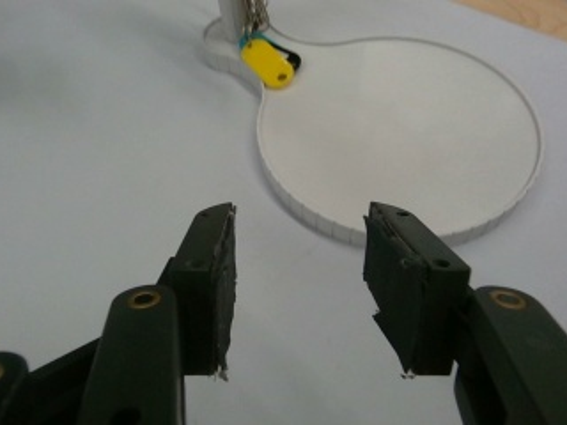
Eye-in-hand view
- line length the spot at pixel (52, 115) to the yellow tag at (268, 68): 167 mm
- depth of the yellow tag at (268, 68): 267 mm
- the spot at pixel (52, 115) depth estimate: 281 mm
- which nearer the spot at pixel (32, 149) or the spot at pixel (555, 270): the spot at pixel (555, 270)
